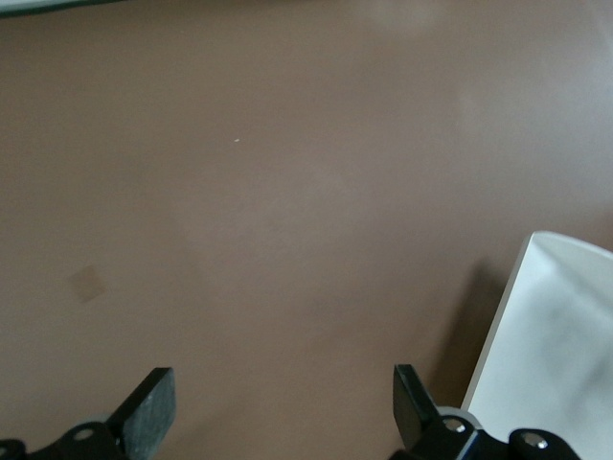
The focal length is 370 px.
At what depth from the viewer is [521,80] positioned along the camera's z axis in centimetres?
60.5

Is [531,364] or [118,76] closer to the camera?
[118,76]

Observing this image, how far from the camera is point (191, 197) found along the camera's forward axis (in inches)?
15.70

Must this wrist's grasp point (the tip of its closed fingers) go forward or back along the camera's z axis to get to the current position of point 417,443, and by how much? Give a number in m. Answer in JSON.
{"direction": "back", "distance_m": 0.067}

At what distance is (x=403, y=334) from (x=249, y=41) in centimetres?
40.6

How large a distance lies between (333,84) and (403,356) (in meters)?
0.355

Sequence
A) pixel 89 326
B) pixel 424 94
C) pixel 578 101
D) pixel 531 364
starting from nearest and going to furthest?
pixel 89 326
pixel 531 364
pixel 424 94
pixel 578 101

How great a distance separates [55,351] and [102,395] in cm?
5.8

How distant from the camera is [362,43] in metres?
0.511

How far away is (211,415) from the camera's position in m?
0.367

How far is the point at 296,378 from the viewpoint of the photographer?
401mm

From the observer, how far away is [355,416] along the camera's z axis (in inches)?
16.31

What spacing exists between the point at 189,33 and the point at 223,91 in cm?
8.0

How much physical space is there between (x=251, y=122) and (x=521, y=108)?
44.4 cm

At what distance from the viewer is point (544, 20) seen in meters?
0.653

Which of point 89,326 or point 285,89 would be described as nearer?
point 89,326

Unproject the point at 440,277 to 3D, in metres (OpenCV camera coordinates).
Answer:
(0.171, 0.057, 0.484)

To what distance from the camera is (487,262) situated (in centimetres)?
51.4

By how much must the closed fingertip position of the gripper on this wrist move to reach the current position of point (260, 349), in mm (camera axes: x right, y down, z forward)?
(-42, 60, 230)

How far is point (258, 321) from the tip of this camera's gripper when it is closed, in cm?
24.1

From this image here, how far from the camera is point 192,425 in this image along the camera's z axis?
0.360m

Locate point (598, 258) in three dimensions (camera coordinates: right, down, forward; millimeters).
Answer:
(360, 30, 459)

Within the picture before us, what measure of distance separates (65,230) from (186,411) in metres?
0.211

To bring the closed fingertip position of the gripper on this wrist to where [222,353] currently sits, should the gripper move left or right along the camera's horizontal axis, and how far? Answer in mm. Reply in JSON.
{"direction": "left", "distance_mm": 79}

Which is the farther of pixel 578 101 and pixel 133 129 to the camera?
pixel 578 101

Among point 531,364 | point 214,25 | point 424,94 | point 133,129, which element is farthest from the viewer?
point 424,94

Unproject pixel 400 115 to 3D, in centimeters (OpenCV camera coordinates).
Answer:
(12.6, -16.4, 51.1)
